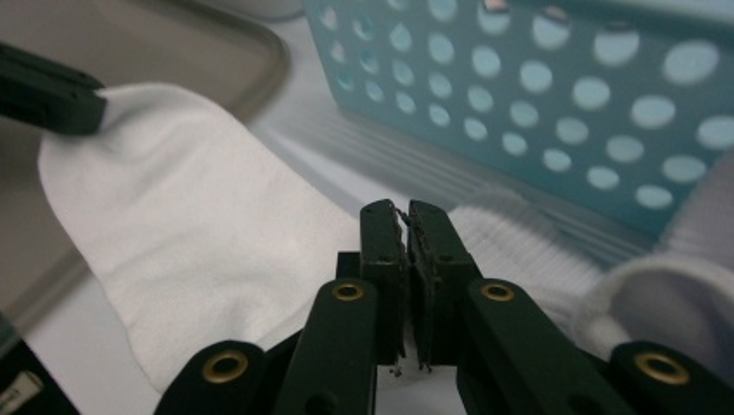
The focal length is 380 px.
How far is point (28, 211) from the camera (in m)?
0.173
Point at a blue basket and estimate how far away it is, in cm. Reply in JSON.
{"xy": [572, 90], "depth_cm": 10.3}
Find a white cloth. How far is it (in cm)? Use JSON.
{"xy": [210, 237], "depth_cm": 14.4}
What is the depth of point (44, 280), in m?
0.153
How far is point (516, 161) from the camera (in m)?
0.139
